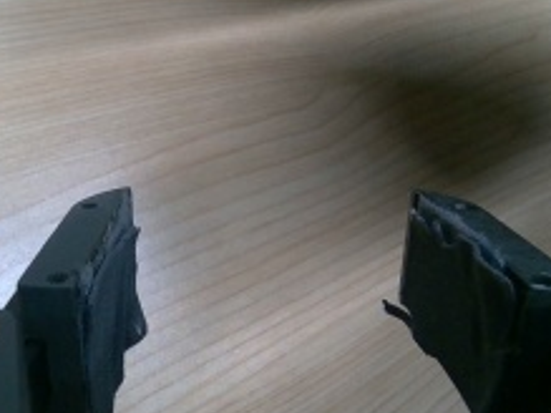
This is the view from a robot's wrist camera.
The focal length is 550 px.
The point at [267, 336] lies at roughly 17 cm from the camera.
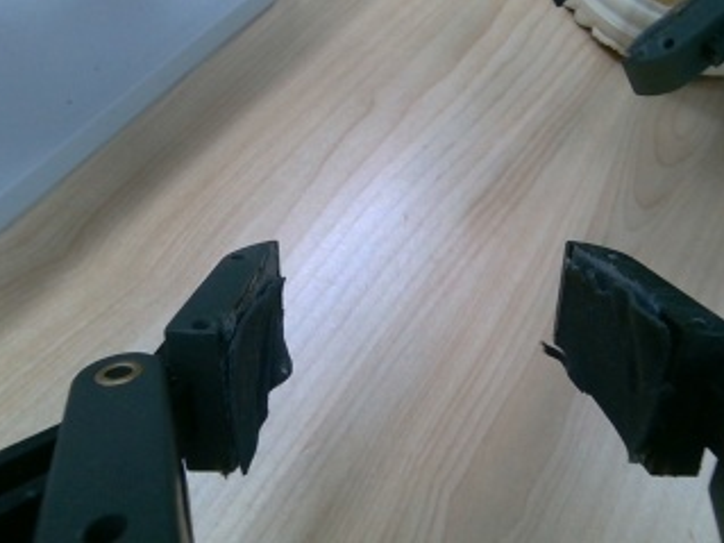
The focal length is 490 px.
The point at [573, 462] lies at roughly 17 cm from the camera.
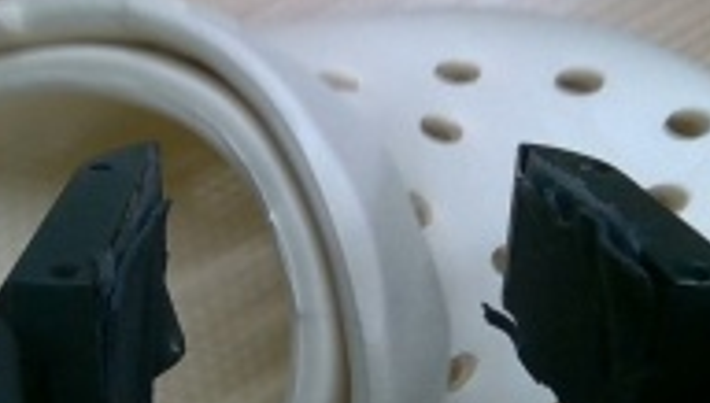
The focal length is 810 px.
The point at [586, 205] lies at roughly 9 cm from the camera.
